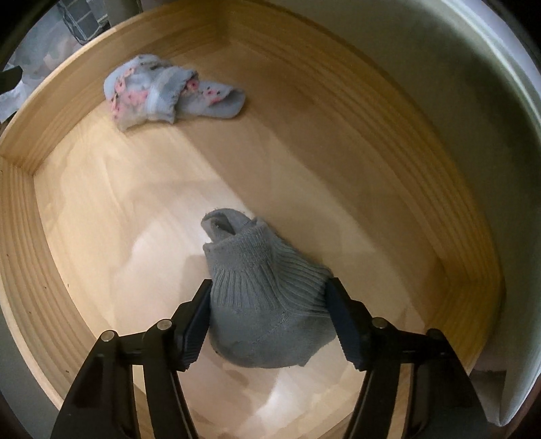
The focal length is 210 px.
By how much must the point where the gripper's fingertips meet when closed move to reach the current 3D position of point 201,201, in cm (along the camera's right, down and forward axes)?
(-4.8, -5.6, 0.6)

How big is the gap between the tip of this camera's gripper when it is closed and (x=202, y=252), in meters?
0.051

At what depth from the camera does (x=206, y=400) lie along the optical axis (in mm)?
113

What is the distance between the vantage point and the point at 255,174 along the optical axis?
0.474 ft

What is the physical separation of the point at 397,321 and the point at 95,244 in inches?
10.08

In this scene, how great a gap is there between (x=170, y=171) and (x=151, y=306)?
97 mm

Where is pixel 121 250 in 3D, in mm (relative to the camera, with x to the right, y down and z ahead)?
(-106, 14, 121)

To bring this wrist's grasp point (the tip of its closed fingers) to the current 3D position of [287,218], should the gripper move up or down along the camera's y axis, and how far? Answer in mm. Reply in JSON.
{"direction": "up", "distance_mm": 44}

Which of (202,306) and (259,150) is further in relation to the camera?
(259,150)

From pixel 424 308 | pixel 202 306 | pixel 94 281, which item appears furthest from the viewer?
pixel 424 308

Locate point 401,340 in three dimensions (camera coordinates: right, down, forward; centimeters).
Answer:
(5.3, 4.5, 6.3)

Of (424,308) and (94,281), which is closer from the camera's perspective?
(94,281)

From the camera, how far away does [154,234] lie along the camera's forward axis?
127mm

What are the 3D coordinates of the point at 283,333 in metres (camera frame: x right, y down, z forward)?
(0.007, 0.052, 0.095)

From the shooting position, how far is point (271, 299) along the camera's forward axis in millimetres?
95

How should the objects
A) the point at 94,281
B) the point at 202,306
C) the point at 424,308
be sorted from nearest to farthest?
the point at 202,306 → the point at 94,281 → the point at 424,308

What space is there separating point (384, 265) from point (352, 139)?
110 millimetres

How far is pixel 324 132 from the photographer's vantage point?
0.159 meters

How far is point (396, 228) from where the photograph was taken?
0.157 m

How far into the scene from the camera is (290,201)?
145 millimetres

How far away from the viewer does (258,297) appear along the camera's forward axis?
9.4 cm

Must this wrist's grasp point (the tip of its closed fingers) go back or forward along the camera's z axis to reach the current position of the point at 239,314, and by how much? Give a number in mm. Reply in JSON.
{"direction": "back", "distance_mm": 37}

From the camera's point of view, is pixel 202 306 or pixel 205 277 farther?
pixel 205 277

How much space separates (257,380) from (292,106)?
222 mm

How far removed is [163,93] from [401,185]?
0.674ft

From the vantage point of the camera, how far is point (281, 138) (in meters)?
0.152

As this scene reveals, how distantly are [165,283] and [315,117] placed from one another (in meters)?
0.177
